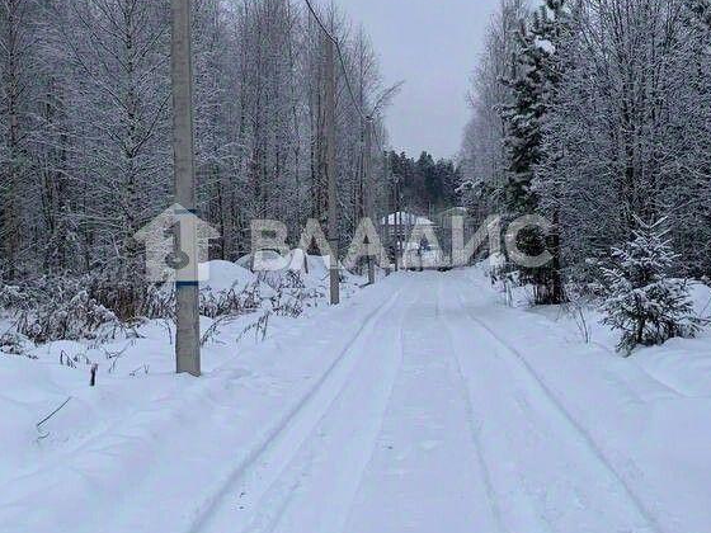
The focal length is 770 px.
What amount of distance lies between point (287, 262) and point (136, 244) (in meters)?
12.3

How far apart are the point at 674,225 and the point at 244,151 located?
1607 cm

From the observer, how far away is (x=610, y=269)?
12.4 meters

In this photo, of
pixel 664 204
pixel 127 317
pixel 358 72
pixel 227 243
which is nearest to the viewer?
pixel 127 317

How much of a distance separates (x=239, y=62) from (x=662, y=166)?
93.2ft

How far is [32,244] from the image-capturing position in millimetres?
29661

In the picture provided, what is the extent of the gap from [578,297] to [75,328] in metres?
11.9

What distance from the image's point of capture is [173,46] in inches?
334

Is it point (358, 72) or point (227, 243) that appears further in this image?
point (358, 72)

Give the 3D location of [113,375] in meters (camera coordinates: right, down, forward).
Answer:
(-2.75, 1.22, 8.72)

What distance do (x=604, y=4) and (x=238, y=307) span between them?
11185 mm

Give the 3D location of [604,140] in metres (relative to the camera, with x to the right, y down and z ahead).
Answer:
(5.77, -2.96, 17.91)

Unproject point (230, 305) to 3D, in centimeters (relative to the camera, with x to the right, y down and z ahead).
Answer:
(-254, 76, 1550)

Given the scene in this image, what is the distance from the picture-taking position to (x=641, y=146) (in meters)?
17.2

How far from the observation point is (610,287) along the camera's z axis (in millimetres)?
12516

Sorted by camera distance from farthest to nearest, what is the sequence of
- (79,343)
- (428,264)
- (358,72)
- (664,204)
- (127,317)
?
(428,264) > (358,72) > (664,204) > (127,317) > (79,343)

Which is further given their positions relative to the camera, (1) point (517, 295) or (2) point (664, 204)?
(1) point (517, 295)

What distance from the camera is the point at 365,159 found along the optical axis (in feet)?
147

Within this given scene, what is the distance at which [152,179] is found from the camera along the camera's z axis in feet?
65.3

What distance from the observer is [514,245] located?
23.1 m

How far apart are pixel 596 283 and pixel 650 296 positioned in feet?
14.8

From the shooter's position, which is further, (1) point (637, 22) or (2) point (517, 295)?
(2) point (517, 295)

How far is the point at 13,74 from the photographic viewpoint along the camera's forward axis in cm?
2502
